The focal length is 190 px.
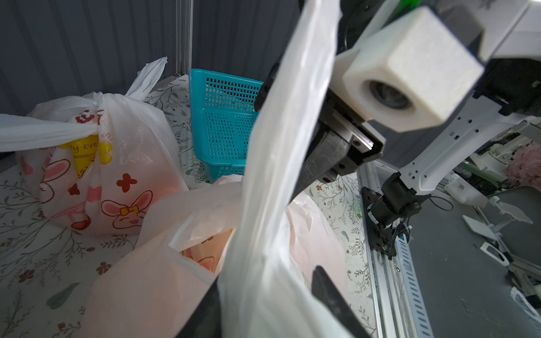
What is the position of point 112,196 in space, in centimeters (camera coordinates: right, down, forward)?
(-21.7, 3.5, 26.2)

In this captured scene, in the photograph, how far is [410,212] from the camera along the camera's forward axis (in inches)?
17.51

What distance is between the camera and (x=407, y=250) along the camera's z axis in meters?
0.508

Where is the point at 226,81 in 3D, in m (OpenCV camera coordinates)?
(-0.134, -0.251, 0.585)

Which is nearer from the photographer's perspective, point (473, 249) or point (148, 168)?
point (148, 168)

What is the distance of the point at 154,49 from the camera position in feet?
1.916

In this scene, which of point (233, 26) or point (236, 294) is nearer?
point (236, 294)

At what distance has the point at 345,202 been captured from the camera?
54.9 centimetres

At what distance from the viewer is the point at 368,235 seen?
0.493 m

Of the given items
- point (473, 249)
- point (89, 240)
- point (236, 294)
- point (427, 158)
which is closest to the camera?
point (236, 294)

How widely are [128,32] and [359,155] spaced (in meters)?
0.627

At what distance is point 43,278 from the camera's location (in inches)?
10.03

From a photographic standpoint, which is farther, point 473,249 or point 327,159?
point 473,249

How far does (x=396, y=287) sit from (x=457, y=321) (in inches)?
5.75

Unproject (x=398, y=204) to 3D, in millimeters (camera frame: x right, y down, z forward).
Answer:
(301, 77, 449)

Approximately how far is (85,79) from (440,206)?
44.19 inches

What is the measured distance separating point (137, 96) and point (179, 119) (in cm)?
22.4

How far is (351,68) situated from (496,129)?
0.400 metres

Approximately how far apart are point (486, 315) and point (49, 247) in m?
0.878

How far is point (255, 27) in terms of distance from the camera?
1.986 ft

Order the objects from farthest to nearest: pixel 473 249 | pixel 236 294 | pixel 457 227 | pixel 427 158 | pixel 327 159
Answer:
pixel 457 227 → pixel 473 249 → pixel 427 158 → pixel 327 159 → pixel 236 294

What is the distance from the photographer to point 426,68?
5.7cm

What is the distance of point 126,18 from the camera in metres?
0.463
